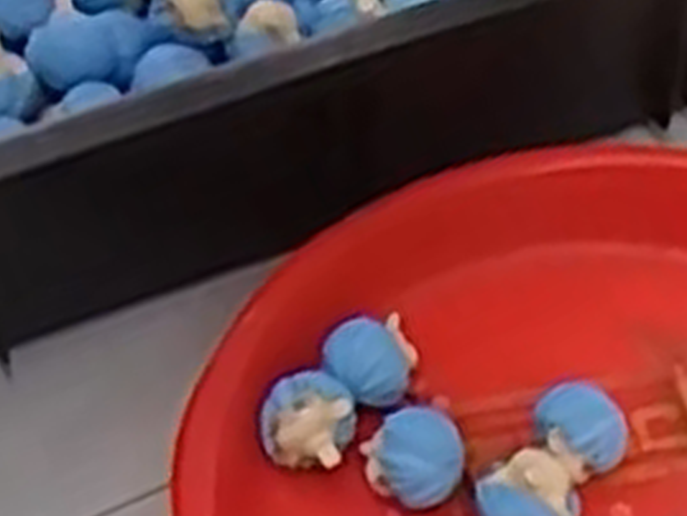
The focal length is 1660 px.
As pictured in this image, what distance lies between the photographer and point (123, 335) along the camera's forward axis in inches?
21.16

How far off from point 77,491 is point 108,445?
0.056ft

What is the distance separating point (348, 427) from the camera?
489 mm

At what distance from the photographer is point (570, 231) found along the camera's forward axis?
530mm

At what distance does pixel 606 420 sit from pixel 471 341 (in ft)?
0.190

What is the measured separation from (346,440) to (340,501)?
19 mm

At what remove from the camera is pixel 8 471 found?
50.4 centimetres

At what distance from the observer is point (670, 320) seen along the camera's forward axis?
0.520 metres

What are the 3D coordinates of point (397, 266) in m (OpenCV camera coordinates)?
(0.017, 0.003, 0.526)

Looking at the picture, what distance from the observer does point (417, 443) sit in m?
0.475

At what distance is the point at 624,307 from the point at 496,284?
0.041 meters

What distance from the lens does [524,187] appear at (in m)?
0.534

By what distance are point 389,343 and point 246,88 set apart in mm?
90

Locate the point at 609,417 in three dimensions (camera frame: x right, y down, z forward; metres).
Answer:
(0.076, 0.046, 0.475)

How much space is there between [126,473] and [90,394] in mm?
36

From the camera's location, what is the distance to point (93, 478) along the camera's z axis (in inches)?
19.57

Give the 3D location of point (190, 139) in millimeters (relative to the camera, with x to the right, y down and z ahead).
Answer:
(-51, -40, 556)

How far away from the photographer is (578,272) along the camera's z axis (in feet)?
1.724
